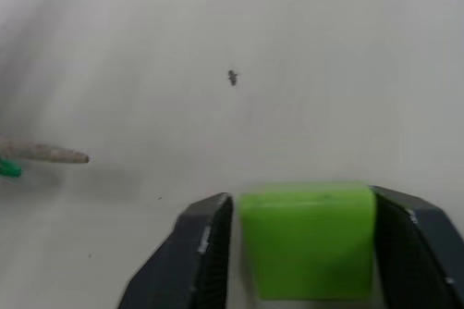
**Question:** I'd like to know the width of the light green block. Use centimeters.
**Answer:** 3.0 cm

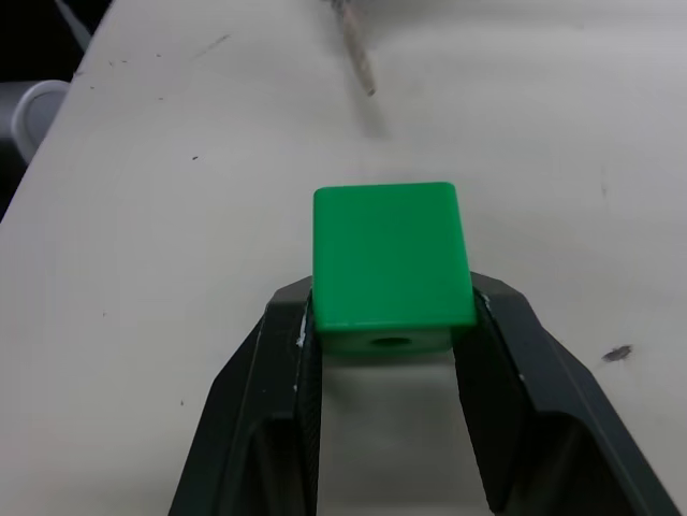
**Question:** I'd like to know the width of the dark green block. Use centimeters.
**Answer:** 2.7 cm

